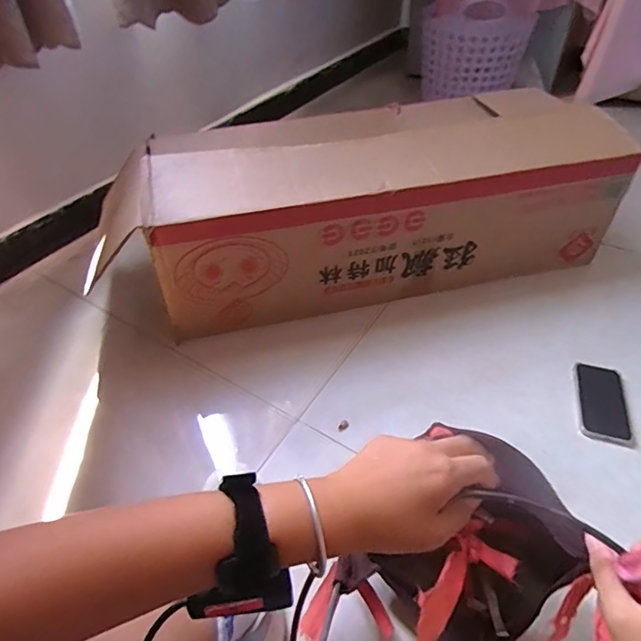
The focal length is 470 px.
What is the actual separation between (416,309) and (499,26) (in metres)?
1.065

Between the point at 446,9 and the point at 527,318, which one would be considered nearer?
the point at 527,318

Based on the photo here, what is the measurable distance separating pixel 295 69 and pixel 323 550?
1.707 metres

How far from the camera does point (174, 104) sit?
1239 mm

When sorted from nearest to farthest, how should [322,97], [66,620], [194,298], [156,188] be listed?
1. [66,620]
2. [156,188]
3. [194,298]
4. [322,97]

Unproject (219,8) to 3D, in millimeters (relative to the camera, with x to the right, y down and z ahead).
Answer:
(-256, -792, 1147)

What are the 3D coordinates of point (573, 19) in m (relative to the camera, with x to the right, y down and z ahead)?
(0.868, -1.038, 1.620)

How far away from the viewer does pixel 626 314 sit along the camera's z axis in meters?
0.933

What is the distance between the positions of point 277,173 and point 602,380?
0.683 meters

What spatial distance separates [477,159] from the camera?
2.964 feet

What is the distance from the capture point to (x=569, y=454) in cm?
76.3

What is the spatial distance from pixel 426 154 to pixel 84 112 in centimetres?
79.0

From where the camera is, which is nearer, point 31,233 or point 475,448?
point 475,448

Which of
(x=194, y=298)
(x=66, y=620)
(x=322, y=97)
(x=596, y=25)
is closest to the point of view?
(x=66, y=620)

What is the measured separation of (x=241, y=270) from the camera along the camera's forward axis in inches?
33.59

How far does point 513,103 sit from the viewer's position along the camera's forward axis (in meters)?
1.062

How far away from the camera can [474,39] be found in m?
1.512

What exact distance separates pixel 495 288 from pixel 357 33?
1401 millimetres

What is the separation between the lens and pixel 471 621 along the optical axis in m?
0.574

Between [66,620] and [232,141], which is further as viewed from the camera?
[232,141]

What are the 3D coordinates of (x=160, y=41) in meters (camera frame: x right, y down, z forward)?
(-0.389, -0.679, 1.095)

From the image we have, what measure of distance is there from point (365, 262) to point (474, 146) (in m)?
0.311

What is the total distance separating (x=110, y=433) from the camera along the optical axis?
2.610 ft
